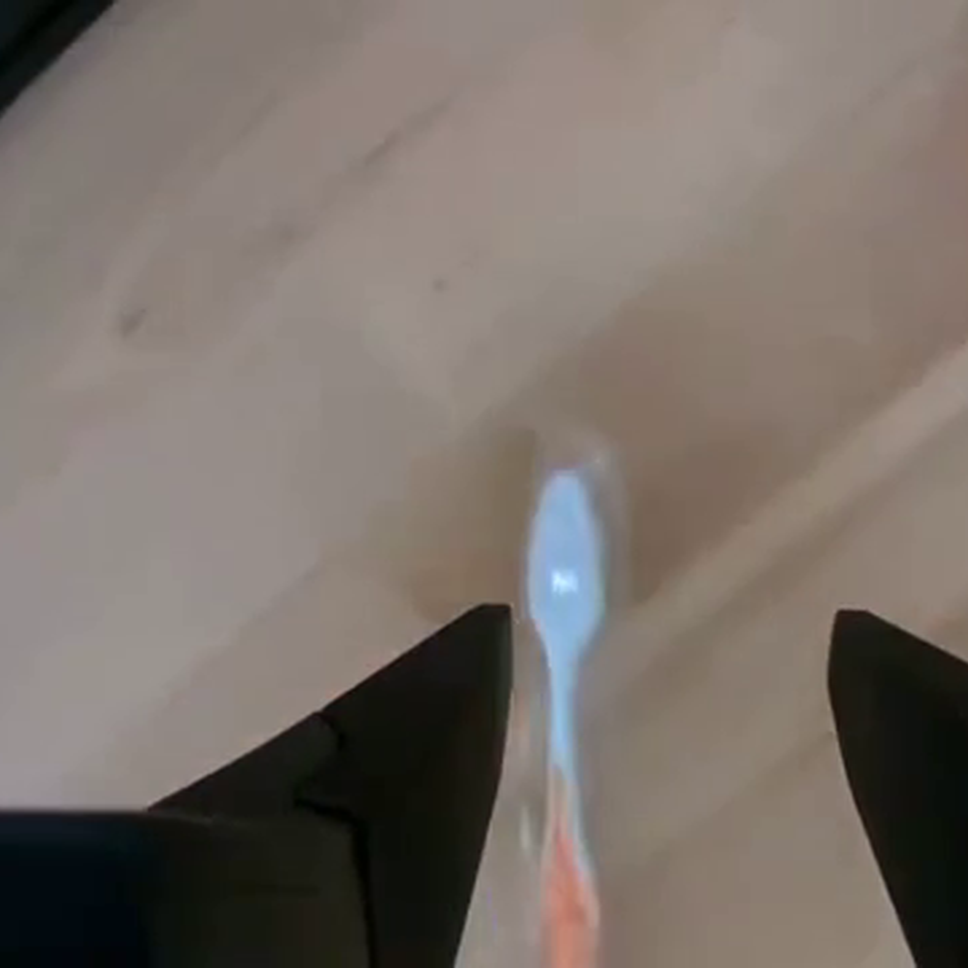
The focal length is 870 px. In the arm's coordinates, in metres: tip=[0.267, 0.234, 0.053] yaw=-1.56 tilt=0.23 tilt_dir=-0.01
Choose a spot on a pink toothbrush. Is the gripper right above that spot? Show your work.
Pink toothbrush: pixel (557, 703)
Going straight down, the gripper lands at: (639, 555)
Offset right in the picture ~ -0.016 m
Offset up in the picture ~ -0.029 m
Picture right, in the arm's axes = (cos(yaw), sin(yaw)) = (cos(-1.56), sin(-1.56)) = (0.011, -1.000)
Picture up, in the arm's axes = (-sin(yaw), cos(yaw)) = (1.000, 0.011)
Move = offset right * picture right + offset up * picture up = -0.016 * (0.011, -1.000) + (-0.029) * (1.000, 0.011) = (-0.029, 0.016) m
New position = tip + move = (0.267, 0.234) + (-0.029, 0.016) = (0.238, 0.250) m
Length of the move = sqrt((-0.029)**2 + 0.016**2) = 0.033 m
Lined up (within 0.02 m)? 0.033 >= 0.02, so no
